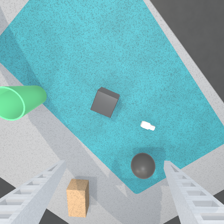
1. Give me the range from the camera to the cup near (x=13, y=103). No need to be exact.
Approximately 326 millimetres
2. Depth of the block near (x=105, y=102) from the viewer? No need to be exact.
Approximately 303 millimetres
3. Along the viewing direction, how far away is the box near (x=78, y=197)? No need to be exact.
Approximately 414 millimetres
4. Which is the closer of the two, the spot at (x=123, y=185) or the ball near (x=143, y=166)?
The ball near (x=143, y=166)
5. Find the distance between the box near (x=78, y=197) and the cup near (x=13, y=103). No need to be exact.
Approximately 312 millimetres
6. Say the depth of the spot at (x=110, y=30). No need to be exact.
Approximately 301 millimetres
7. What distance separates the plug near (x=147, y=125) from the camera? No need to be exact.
Approximately 346 millimetres
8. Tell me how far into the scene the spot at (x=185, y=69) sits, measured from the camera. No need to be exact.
Approximately 306 millimetres
